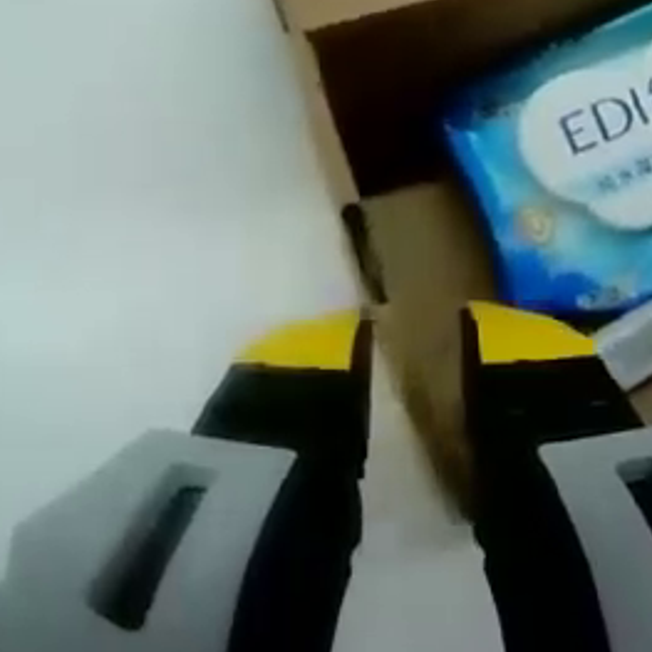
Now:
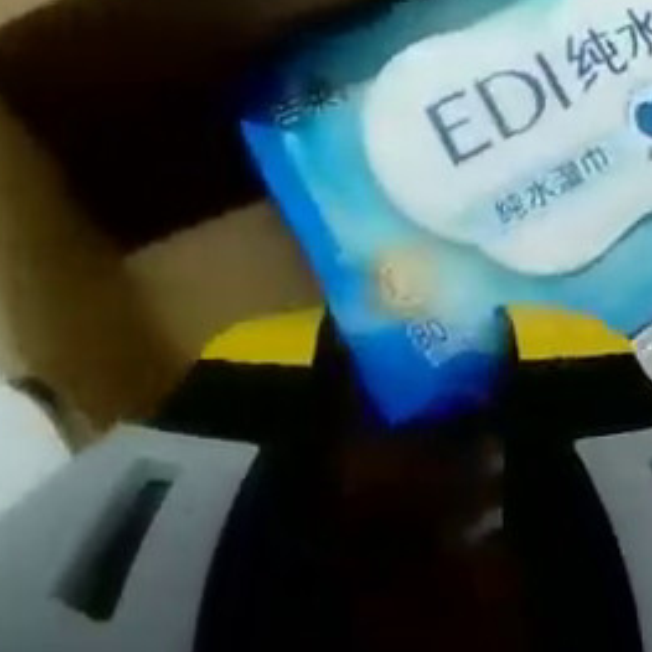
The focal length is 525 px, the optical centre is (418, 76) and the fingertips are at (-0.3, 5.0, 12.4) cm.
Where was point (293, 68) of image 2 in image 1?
[474, 91]
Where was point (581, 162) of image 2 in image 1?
out of view
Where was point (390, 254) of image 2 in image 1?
[530, 207]
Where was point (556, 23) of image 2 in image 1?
[643, 68]
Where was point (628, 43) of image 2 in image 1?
out of view
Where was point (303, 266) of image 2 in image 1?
[478, 212]
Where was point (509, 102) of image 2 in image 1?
[610, 118]
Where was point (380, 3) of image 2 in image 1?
[532, 50]
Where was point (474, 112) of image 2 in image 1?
[588, 124]
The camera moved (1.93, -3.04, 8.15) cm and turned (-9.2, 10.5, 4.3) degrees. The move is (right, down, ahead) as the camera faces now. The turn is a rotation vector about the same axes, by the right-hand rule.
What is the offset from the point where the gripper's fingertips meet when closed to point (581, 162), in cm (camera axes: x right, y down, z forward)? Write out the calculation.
In image 1: out of view, so can't triangulate
Estimated depth ≈ 13.1 cm
Right of the camera ≈ 4.3 cm
Down from the camera ≈ 2.2 cm
From the fingertips = (right, down, depth) - fingertips = (4.3, 2.2, 13.1) - (-0.3, 5.0, 12.4) = (4.6, -2.8, 0.7) cm
Between the fingers? no
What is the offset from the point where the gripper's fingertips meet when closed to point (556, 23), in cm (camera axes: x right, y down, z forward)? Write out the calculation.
In image 1: (643, 68)
Lens distortion: large, but it mostly cancels out here
Without the rotation = (643, 68) rotated by (9.2, -10.5, -4.3) degrees = (535, -27)
Parallax in y = -27 - 23 = -50 px
Pixels from centre = -27 - 76 = -103 px
Depth = (focal length × move down - pixels from centre × move ahead) / parallax = (525 × (-3.04) - (-103) × 8.15) / (-50) = (-1596 - (-839.45)) / (-50) = -756.55 / (-50) = 15.1 cm
Right of the camera = (x - centre x) × depth / focal length = (556 - 418) × 15.1 / 525 = 4.0 cm
Down from the camera = (y - centre y) × depth / focal length = (23 - 76) × 15.1 / 525 = -1.5 cm
From the fingertips = (right, down, depth) - fingertips = (4.0, -1.5, 15.1) - (-0.3, 5.0, 12.4) = (4.3, -6.5, 2.7) cm
Between the fingers? no
